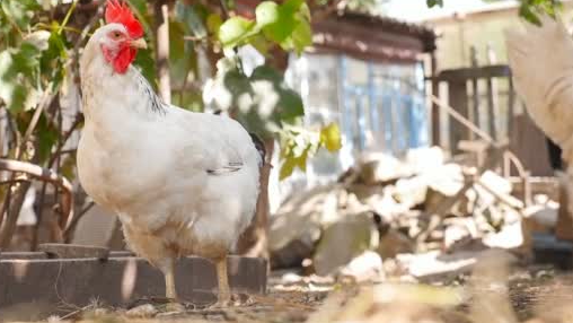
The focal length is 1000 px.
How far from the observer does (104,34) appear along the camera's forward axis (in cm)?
396

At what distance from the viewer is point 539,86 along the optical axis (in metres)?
6.40

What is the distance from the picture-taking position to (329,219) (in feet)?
37.7

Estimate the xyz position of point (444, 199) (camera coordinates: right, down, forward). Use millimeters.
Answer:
(1946, 464, 12267)

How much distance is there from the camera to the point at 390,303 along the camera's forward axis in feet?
6.19

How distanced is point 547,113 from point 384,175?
6190 mm

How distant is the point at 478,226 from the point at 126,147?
891cm

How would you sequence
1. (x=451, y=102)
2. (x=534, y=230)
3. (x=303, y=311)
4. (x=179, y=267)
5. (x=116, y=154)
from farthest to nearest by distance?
(x=451, y=102) > (x=534, y=230) > (x=179, y=267) > (x=116, y=154) > (x=303, y=311)

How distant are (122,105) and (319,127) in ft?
8.03

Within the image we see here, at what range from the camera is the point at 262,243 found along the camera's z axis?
277 inches

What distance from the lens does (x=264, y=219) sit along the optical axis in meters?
7.01

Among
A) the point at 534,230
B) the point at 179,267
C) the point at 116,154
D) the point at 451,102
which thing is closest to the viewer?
the point at 116,154

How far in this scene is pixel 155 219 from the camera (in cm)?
398

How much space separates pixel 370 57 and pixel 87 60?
13.3 meters

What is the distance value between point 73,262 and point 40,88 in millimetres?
1256

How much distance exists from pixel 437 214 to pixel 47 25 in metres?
7.55

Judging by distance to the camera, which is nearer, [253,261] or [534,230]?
[253,261]

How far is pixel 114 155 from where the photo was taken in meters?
3.79

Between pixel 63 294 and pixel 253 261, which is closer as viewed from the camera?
pixel 63 294

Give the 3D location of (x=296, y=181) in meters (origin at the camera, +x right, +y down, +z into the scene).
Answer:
(0.14, 0.29, 14.68)

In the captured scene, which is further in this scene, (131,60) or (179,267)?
(179,267)

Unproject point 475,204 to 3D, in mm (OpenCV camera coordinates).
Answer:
(2376, 546, 12570)

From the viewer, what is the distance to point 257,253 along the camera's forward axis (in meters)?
7.00
